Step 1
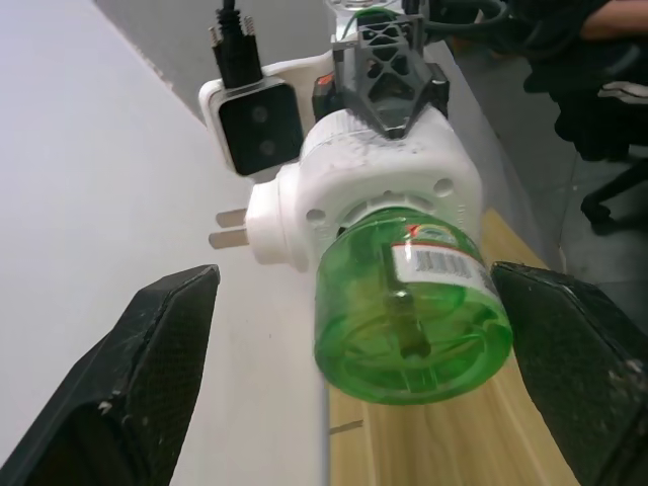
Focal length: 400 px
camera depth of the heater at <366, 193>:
107 mm.
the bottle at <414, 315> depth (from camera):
81 mm.
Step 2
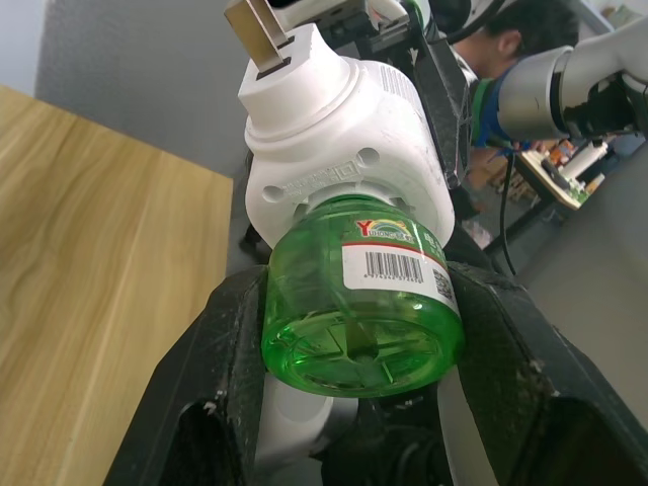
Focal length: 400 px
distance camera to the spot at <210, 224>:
474 mm.
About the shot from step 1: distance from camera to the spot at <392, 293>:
79 mm.
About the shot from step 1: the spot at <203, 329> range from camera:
89 mm.
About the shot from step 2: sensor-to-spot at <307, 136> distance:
97 mm.
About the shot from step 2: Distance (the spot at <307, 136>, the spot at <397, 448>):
335 mm.
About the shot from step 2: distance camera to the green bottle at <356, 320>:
71 mm.
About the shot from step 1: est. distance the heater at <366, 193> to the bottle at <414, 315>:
38 mm.
